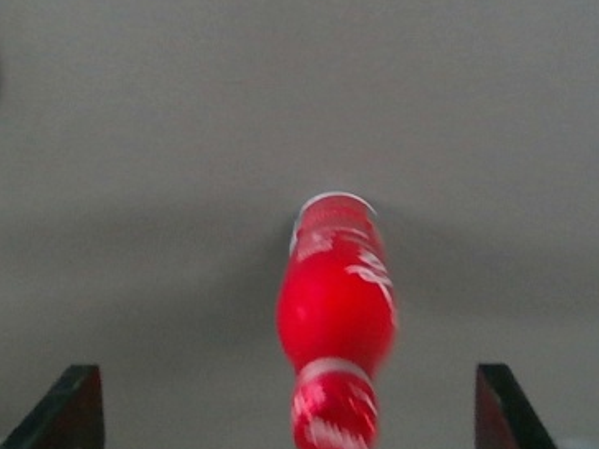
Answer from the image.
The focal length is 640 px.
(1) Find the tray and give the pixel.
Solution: Tray not found
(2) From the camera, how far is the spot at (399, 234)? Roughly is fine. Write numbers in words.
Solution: Three hundred sixty-five millimetres
